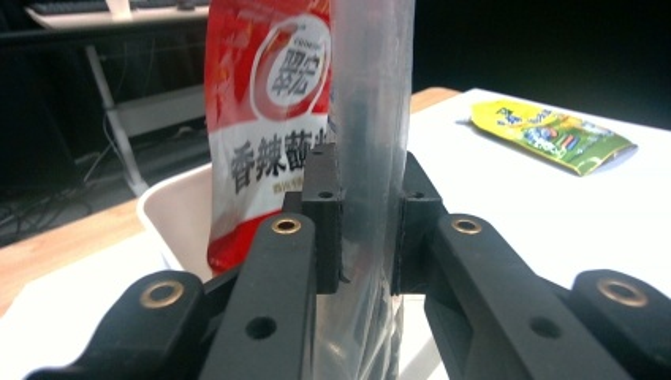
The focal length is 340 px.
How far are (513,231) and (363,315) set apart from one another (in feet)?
0.88

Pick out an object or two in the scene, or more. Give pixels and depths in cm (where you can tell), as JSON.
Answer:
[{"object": "white bin", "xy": [170, 206], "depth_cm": 19.9}, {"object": "red pouch", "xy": [265, 119], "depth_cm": 19.7}, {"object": "clear bag", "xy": [372, 102]}]

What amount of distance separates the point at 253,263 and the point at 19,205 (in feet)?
5.68

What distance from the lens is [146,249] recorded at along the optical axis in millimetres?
290

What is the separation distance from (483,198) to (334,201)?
0.32m

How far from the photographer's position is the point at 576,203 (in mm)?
352

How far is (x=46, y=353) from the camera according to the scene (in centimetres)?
21.1

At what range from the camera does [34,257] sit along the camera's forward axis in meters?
0.30

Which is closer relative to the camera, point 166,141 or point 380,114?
point 380,114

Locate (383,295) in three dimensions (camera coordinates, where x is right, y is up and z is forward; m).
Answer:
(0.014, -0.029, 0.094)

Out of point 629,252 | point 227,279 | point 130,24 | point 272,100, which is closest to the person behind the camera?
point 227,279

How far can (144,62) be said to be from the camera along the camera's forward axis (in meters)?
1.43

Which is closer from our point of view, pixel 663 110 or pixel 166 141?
pixel 663 110

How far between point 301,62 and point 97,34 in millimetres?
839

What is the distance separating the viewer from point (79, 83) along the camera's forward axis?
4.345 feet

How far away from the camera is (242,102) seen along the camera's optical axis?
6.76 inches

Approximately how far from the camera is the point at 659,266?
0.902 feet

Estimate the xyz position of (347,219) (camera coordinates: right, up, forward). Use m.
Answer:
(0.003, -0.008, 0.088)
